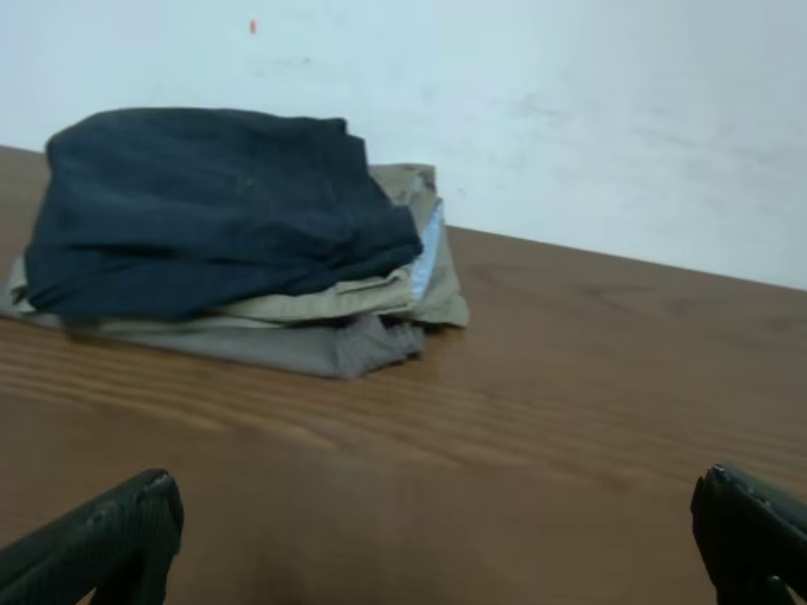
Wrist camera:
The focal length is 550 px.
The khaki @ [288, 308] lies ahead of the gripper tips, along the gripper axis, by 25.1 centimetres.
With respect to the fingers, the khaki @ [288, 308] is located on the left.
For the fingertips to be even with the shorts @ [209, 212], the arm must advance 28.1 centimetres.
For the fingers to line up with the shorts @ [209, 212], the hand should shift 15.3 centimetres left.
